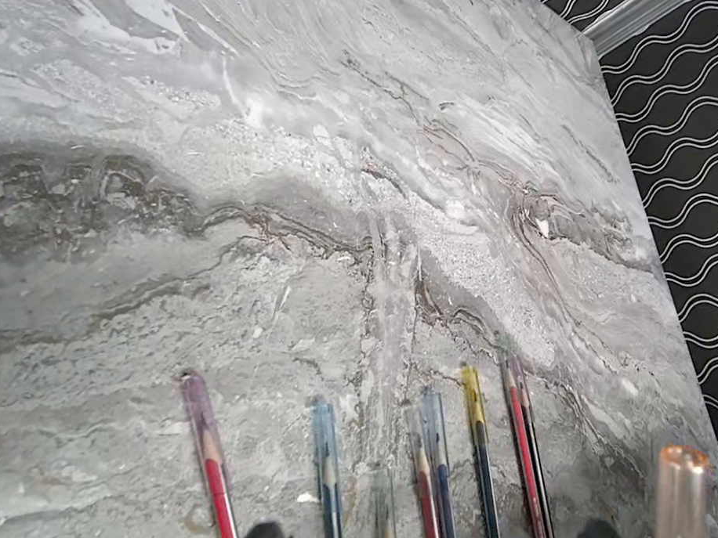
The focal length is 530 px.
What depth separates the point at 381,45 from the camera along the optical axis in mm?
395

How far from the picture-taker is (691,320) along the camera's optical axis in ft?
2.16

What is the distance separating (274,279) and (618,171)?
0.54 metres

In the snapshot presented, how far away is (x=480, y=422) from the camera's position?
13.11 inches

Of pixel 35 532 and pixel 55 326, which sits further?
pixel 55 326

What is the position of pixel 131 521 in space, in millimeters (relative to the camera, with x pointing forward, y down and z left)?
(211, 87, 81)

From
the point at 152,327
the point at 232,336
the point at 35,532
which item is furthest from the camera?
the point at 232,336

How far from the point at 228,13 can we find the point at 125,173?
0.12m

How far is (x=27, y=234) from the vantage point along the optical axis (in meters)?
0.22

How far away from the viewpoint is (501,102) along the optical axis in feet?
1.62

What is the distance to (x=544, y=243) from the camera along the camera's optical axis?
0.47 metres

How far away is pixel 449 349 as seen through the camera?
1.131ft

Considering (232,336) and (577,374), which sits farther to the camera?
(577,374)

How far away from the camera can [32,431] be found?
20.1cm

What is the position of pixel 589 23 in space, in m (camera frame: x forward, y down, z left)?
(0.763, -0.356, -0.359)

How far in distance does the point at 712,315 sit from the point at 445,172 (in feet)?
1.58

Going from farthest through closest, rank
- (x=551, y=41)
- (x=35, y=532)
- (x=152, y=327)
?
(x=551, y=41) → (x=152, y=327) → (x=35, y=532)

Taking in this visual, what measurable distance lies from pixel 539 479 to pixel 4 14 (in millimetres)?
375

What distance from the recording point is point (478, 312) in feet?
1.23

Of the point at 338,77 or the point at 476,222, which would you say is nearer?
the point at 338,77

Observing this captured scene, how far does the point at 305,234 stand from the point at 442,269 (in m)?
0.11

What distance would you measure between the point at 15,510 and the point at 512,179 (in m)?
0.40

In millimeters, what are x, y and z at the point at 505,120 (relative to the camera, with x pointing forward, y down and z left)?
(486, -133, -142)
